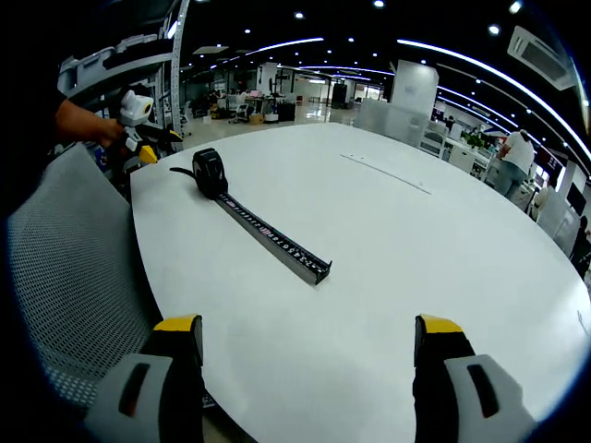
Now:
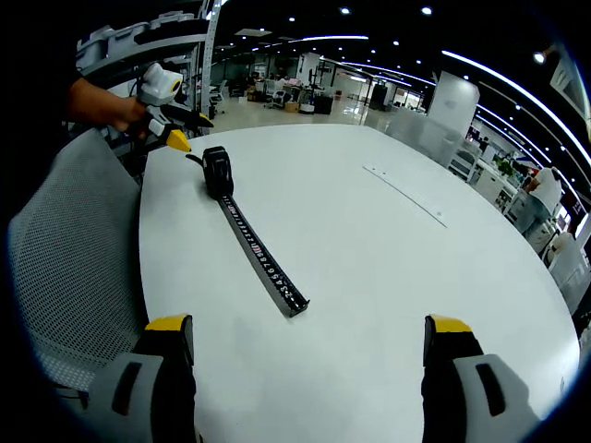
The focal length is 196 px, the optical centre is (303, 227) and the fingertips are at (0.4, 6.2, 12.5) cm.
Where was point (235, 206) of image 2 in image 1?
[234, 200]
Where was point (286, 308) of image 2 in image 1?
[309, 276]
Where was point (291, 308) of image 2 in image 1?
[316, 274]
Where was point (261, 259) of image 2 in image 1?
[273, 239]
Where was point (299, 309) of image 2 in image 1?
[323, 274]
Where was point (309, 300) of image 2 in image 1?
[330, 263]
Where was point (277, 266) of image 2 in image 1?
[290, 241]
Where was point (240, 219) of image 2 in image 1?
[242, 210]
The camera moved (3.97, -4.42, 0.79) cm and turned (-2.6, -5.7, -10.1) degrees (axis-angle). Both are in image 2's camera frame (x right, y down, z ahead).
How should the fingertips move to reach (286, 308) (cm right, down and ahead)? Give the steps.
In image 1: (309, 276)
Lens distortion: too large to triangulate
Depth by eye ≈ 21.9 cm
Right of the camera ≈ -2.0 cm
Down from the camera ≈ 9.6 cm
From the fingertips = (right, down, depth) − fingertips = (-2.0, 9.6, 21.9) − (0.4, 6.2, 12.5) = (-2.4, 3.4, 9.4) cm
Would closing now pinch that exact spot? no
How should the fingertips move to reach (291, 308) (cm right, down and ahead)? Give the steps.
In image 1: (316, 274)
Lens distortion: too large to triangulate
Depth by eye ≈ 20.7 cm
Right of the camera ≈ -1.4 cm
Down from the camera ≈ 9.1 cm
From the fingertips = (right, down, depth) − fingertips = (-1.4, 9.1, 20.7) − (0.4, 6.2, 12.5) = (-1.8, 2.9, 8.2) cm
Would closing now pinch that exact spot? no
